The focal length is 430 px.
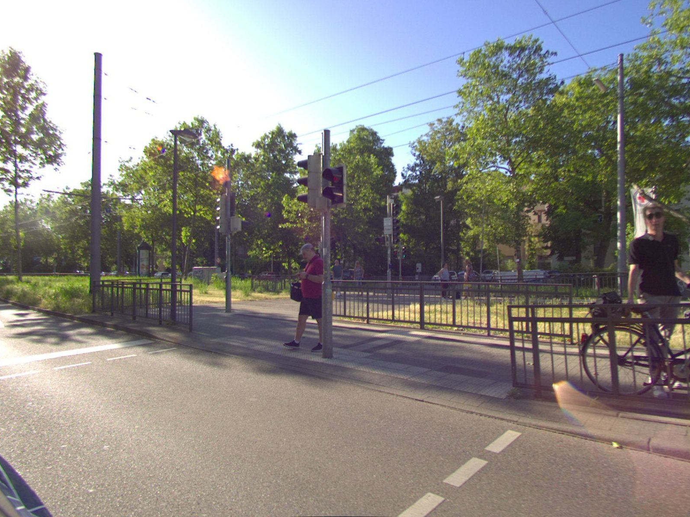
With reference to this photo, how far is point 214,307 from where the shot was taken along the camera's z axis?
16.5 meters

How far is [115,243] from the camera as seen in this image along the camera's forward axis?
67129mm

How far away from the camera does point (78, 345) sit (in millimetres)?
9210

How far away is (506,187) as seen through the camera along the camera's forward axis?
2596 centimetres

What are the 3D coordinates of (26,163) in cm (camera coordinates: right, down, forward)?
(-1787, -518, 2408)

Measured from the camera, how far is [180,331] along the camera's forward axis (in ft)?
32.2

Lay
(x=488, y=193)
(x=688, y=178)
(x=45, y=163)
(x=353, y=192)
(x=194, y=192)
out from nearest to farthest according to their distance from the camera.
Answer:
(x=688, y=178)
(x=45, y=163)
(x=488, y=193)
(x=194, y=192)
(x=353, y=192)

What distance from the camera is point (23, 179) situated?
2353 centimetres

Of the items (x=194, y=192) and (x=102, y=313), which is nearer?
(x=102, y=313)

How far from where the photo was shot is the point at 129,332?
1010 cm

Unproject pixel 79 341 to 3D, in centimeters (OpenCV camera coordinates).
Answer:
(-606, 184, 980)

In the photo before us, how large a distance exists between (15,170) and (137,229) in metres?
28.8

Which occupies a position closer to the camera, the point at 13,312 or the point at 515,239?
the point at 13,312

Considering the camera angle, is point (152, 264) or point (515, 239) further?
point (152, 264)

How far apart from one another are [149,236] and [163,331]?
4605cm

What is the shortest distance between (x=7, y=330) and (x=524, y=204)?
24.4 m

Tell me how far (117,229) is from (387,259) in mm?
38384

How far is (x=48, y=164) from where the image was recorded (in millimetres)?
24124

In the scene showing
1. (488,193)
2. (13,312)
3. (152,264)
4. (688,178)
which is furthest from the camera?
(152,264)

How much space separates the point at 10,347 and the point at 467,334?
9598mm

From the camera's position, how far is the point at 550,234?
168 feet

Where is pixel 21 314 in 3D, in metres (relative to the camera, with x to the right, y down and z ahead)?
(-12.18, 2.05, 16.17)

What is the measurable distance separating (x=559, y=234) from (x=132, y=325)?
4698 centimetres
